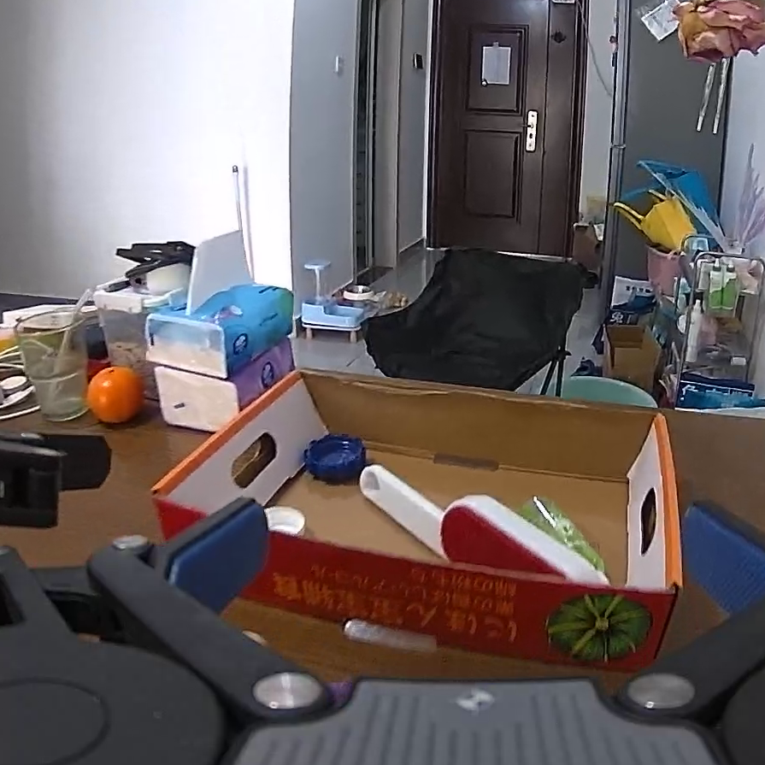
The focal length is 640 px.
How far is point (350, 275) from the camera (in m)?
3.692
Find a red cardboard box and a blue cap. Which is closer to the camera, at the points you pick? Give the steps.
Red cardboard box: pixel (408, 602), depth ≈ 35.1 cm
Blue cap: pixel (332, 458), depth ≈ 53.2 cm
Depths: 35.1 < 53.2
Closer to the camera: red cardboard box
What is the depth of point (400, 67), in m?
3.976
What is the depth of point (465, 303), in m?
1.921
